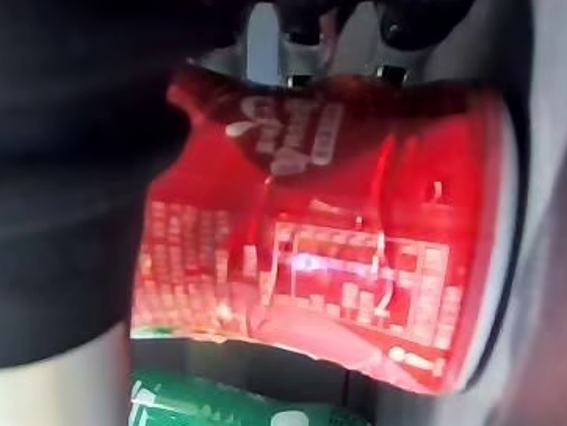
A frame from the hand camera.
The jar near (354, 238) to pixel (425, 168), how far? ~1.7 cm
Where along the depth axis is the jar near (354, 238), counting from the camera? ~8.6 cm
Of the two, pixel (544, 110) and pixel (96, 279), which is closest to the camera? Pixel (96, 279)
